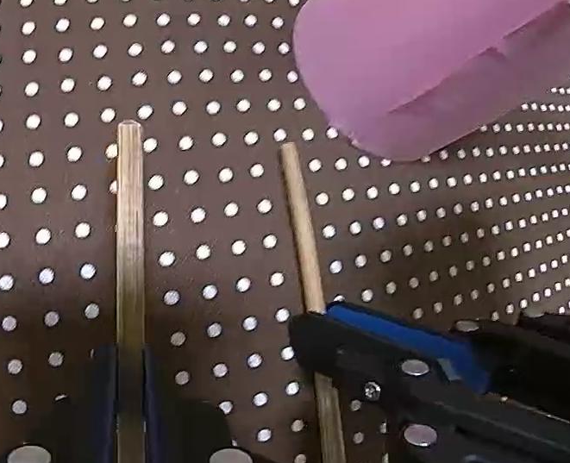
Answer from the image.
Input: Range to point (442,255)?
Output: 207 millimetres
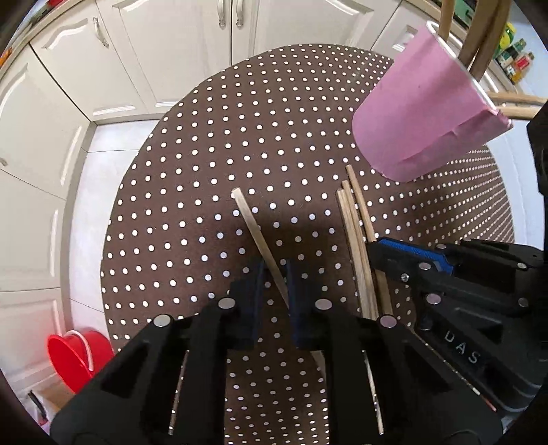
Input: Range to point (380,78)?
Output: 177 millimetres
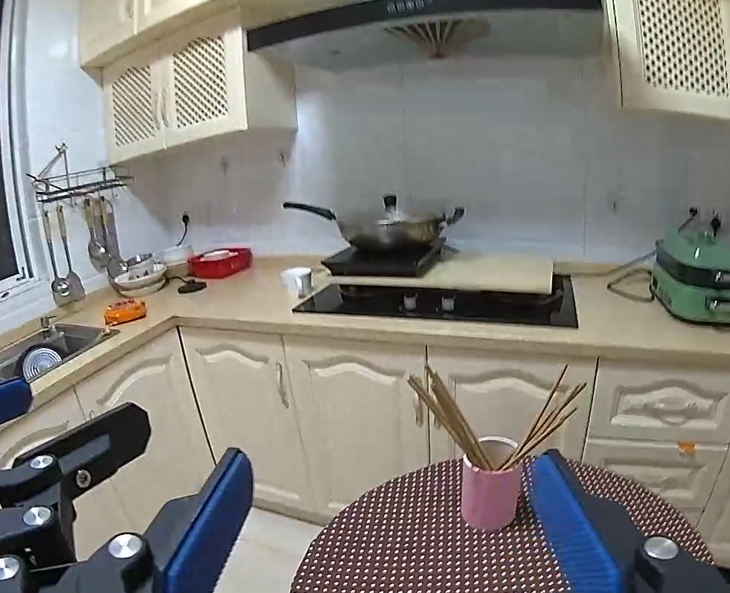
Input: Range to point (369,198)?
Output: 1613 millimetres
